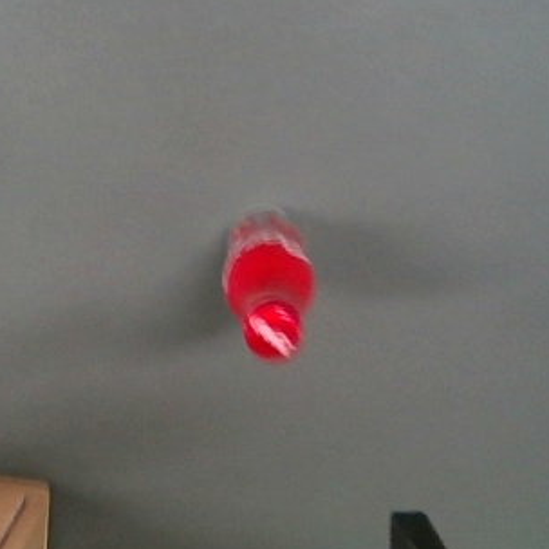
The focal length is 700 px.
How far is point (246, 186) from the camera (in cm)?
47.3
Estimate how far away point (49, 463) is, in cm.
54.3
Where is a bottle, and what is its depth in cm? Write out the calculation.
Position in the image: (268, 280)
Opposite edges: (223, 285), (313, 285)
Size in the image = 313 - 223 = 90 px
Physical size ≈ 4.9 cm
Depth = focal length · physical size / size in the image = 700 · 4.9 / 90 = 38.1 cm
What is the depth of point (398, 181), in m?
0.47
